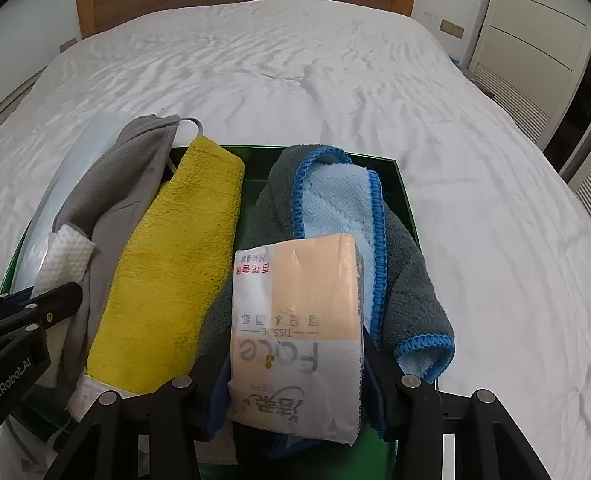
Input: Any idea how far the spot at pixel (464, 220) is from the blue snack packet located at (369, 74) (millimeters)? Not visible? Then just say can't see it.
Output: can't see it
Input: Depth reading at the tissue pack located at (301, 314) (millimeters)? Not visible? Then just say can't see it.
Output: About 82mm.
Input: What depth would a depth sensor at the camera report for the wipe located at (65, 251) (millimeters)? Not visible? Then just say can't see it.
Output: About 116mm.
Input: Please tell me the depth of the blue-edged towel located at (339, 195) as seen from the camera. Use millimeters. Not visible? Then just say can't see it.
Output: About 122mm.
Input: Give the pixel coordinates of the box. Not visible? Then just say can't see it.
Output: (403, 195)
